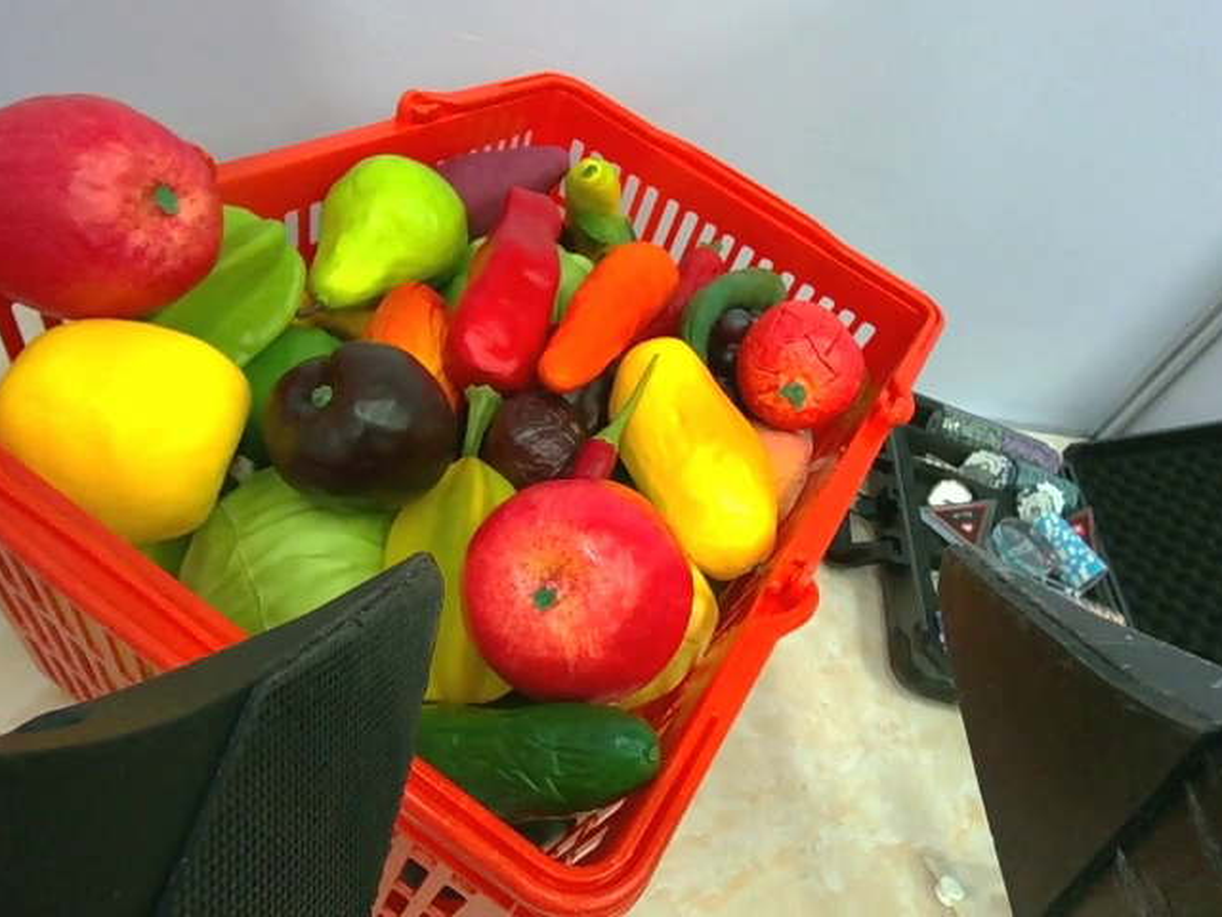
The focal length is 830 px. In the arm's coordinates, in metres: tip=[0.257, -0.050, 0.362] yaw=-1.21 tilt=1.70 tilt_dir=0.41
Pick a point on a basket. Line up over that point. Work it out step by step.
Basket: pixel (111, 621)
Going straight down, the gripper lands at: (548, 821)
Gap right in the image ~ -0.120 m
Gap up in the image ~ 0.031 m
Image right, in the arm's axes = (cos(yaw), sin(yaw)) = (cos(-1.21), sin(-1.21)) = (0.353, -0.936)
Image up, in the arm's axes = (-sin(yaw), cos(yaw)) = (0.936, 0.353)
Move = gap right * image right + gap up * image up = -0.120 * (0.353, -0.936) + 0.031 * (0.936, 0.353) = (-0.013, 0.123) m
Target = tip + move = (0.257, -0.050) + (-0.013, 0.123) = (0.244, 0.073) m
Distance to move = sqrt((-0.013)**2 + 0.123**2) = 0.124 m
Already lined up (within 0.02 m)? 0.124 >= 0.02, so no
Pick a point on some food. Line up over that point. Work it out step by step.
Food: pixel (77, 195)
Going straight down, the gripper lands at: (548, 821)
Gap right in the image ~ -0.181 m
Gap up in the image ~ 0.144 m
Image right, in the arm's axes = (cos(yaw), sin(yaw)) = (cos(-1.21), sin(-1.21)) = (0.353, -0.936)
Image up, in the arm's axes = (-sin(yaw), cos(yaw)) = (0.936, 0.353)
Move = gap right * image right + gap up * image up = -0.181 * (0.353, -0.936) + 0.144 * (0.936, 0.353) = (0.071, 0.220) m
Target = tip + move = (0.257, -0.050) + (0.071, 0.220) = (0.328, 0.170) m
Distance to move = sqrt(0.071**2 + 0.220**2) = 0.231 m
Already lined up (within 0.02 m)? 0.231 >= 0.02, so no
